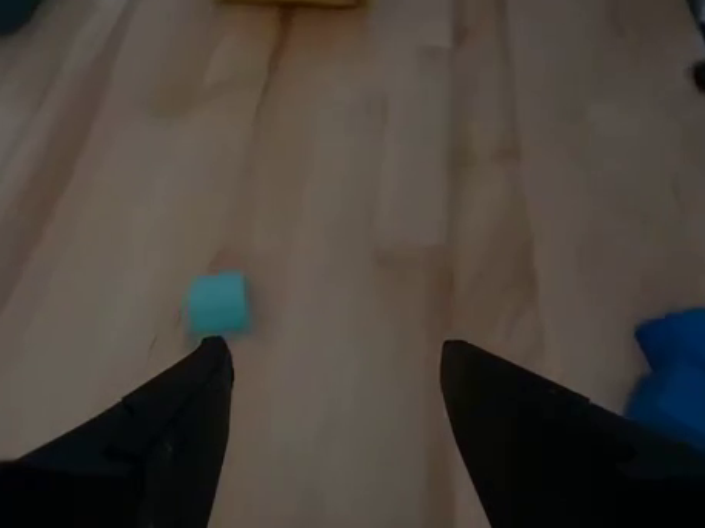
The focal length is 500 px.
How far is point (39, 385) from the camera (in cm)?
25.5
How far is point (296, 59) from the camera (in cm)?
38.3
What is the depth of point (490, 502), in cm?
8.7
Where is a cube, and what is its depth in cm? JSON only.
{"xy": [214, 304], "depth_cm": 25.8}
